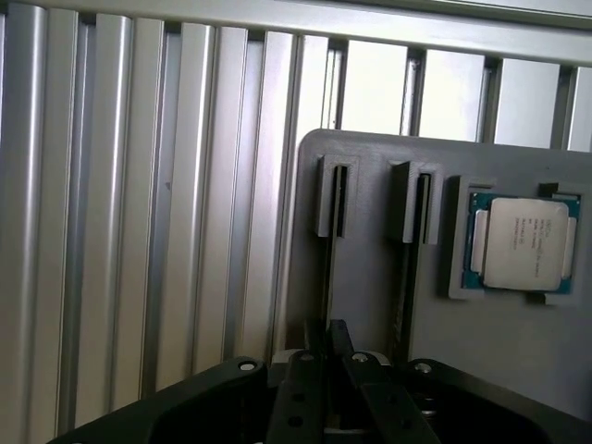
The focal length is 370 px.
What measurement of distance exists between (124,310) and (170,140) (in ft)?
0.286

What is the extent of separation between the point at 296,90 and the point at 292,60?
0.015 metres

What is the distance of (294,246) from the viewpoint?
178mm

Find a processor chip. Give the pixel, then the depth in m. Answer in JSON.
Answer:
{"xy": [522, 241], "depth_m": 0.164}

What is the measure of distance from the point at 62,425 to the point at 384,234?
0.610ft

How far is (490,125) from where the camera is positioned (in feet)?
0.610

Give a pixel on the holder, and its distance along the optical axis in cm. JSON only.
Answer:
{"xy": [370, 296], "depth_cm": 17.7}

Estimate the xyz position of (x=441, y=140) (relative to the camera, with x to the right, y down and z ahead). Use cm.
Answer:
(7.1, -4.2, 17.6)

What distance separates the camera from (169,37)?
177 mm

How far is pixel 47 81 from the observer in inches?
6.80

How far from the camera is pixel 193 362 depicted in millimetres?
183

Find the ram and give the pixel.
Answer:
(326,277)

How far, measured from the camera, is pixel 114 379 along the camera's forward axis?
0.180 meters

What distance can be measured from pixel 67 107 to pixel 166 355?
0.131 metres

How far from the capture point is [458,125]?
0.182m

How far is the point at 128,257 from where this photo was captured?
0.178 m

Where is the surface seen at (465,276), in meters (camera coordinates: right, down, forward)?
(0.078, 0.023, 0.167)
